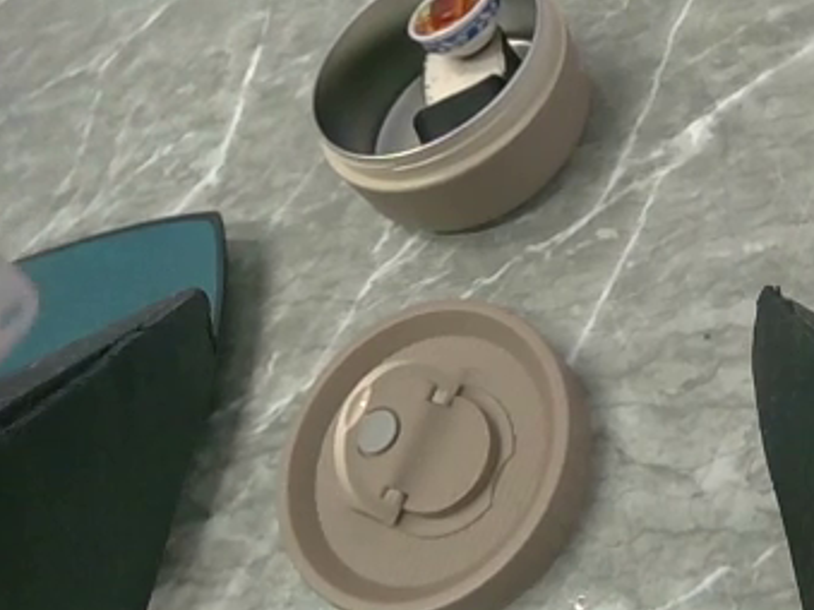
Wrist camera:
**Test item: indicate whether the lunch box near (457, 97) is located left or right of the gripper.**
It's left for the lunch box near (457, 97).

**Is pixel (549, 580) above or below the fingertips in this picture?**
Pixel (549, 580) appears below the fingertips in the picture.

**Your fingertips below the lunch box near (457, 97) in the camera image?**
Yes.

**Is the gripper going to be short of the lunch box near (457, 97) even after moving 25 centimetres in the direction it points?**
No

